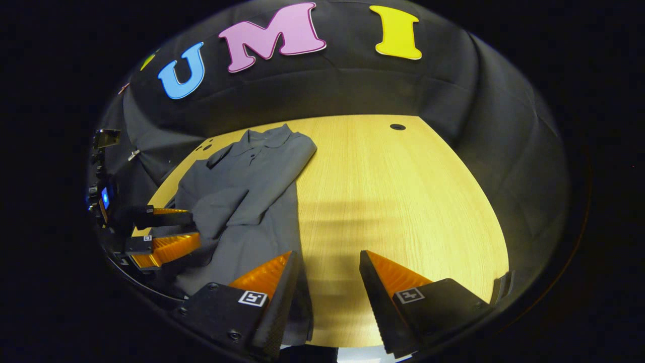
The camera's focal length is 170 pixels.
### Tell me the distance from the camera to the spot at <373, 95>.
About 48.8 cm

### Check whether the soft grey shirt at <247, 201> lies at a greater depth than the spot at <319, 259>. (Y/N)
Y

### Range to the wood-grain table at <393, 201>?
About 26.5 cm

